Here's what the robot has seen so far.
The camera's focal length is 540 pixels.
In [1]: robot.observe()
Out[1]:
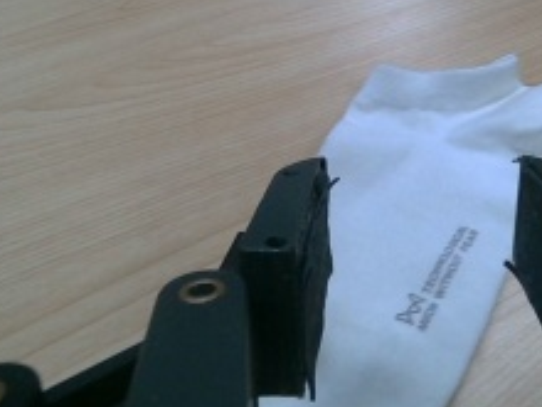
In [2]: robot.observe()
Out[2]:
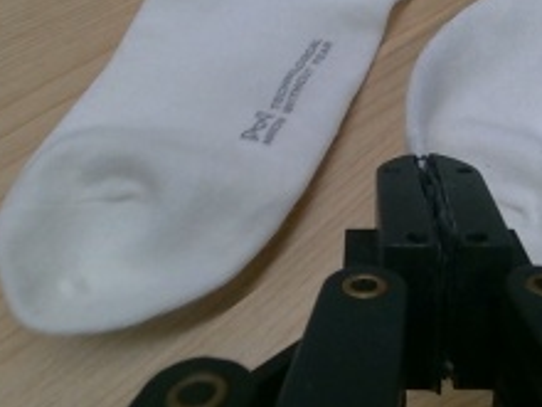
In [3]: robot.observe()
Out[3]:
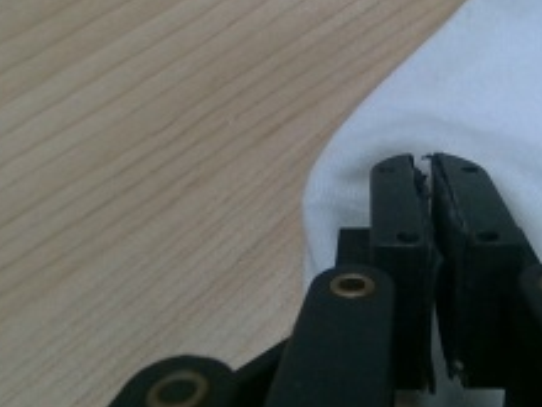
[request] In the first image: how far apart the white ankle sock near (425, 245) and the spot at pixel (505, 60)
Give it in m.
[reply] 0.086
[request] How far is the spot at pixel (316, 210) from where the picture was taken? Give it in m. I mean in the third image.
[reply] 0.114
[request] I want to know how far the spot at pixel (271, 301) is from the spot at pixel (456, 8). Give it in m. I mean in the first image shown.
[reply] 0.227
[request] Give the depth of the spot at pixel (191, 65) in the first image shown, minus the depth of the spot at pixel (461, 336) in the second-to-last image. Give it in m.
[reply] 0.176
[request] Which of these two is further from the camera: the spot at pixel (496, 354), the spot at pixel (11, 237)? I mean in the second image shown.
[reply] spot at pixel (11, 237)
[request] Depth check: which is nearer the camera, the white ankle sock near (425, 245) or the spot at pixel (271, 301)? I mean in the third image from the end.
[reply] spot at pixel (271, 301)
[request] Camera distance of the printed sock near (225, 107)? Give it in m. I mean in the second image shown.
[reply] 0.166
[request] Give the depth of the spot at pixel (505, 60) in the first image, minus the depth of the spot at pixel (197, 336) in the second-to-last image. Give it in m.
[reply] 0.056
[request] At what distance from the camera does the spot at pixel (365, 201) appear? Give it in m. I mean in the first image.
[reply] 0.190
